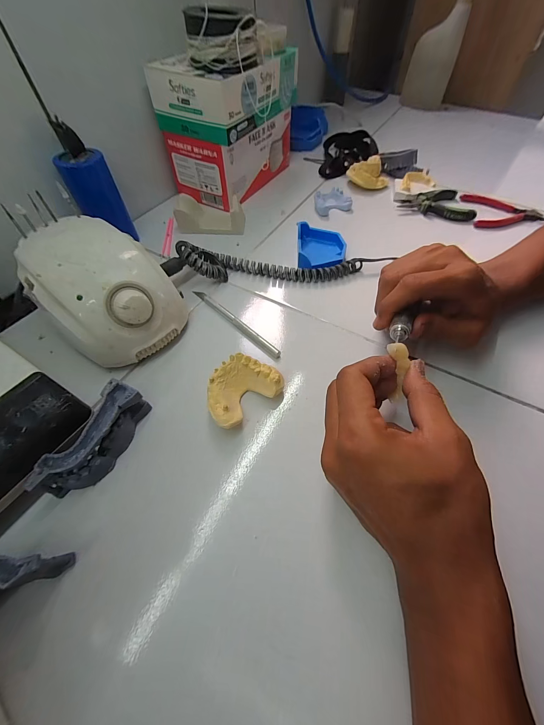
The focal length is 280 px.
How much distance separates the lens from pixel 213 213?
426mm

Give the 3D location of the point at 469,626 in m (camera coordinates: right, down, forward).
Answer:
(0.089, 0.119, 0.119)

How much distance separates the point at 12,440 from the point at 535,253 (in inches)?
19.15

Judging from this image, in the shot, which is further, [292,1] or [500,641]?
[292,1]

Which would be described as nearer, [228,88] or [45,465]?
[45,465]

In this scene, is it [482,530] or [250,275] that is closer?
[482,530]

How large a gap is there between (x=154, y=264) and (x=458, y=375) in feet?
1.040

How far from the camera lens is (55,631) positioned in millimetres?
199

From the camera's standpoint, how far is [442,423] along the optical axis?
168 millimetres

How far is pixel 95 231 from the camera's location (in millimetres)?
267

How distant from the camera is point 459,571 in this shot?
0.423ft

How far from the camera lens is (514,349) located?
0.280 metres

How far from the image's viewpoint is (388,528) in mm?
154

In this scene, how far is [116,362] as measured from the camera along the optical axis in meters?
0.262

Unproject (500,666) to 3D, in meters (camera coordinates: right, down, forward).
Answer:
(0.095, 0.126, 0.109)

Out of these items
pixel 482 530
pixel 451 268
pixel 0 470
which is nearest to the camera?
pixel 482 530

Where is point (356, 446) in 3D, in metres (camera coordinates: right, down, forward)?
(0.048, 0.047, 0.153)

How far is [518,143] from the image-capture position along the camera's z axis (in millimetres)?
1121

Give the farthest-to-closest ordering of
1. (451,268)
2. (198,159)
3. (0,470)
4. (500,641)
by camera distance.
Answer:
(198,159) → (451,268) → (0,470) → (500,641)

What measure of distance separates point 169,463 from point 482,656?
14.51 inches

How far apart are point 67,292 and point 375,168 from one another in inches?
19.01

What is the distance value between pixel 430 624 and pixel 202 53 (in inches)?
20.99

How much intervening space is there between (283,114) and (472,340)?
0.445 meters
